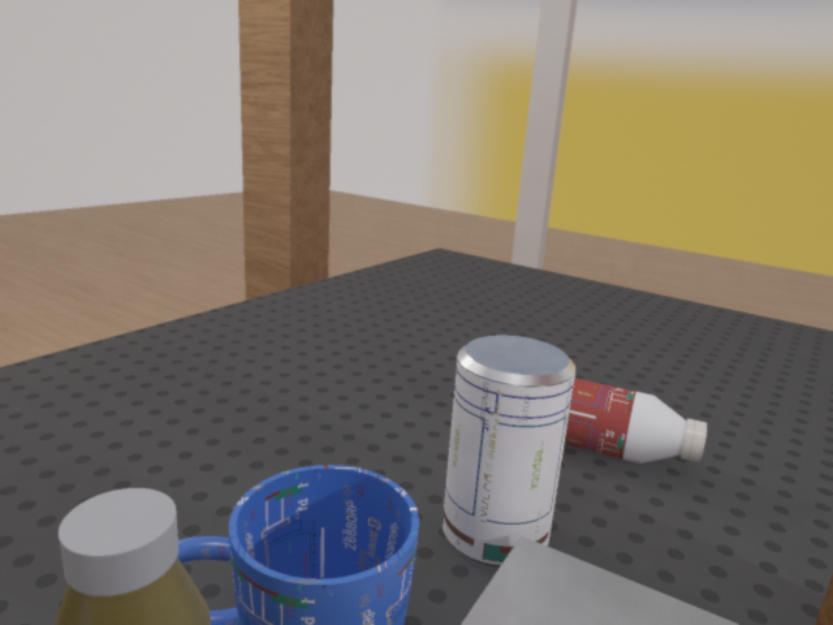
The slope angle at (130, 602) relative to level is 70 degrees.
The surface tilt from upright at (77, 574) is 0 degrees.
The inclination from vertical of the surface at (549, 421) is 0 degrees.
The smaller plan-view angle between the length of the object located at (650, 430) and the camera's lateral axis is 23 degrees.
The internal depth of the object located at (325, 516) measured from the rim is 69mm.
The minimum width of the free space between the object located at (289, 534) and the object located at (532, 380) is 53mm.
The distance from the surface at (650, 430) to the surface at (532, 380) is 178mm.
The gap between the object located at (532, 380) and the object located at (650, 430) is 82mm.
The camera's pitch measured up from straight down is 71 degrees.
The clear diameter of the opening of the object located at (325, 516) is 79mm.
